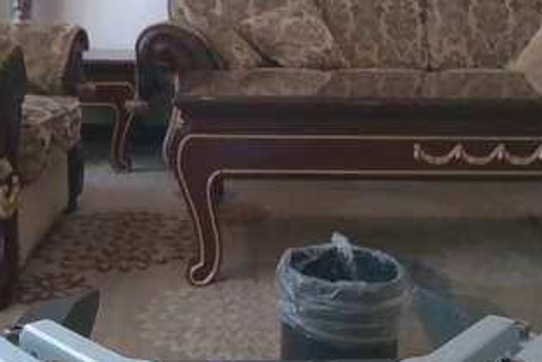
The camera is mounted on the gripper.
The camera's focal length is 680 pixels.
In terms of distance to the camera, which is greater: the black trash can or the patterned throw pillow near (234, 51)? patterned throw pillow
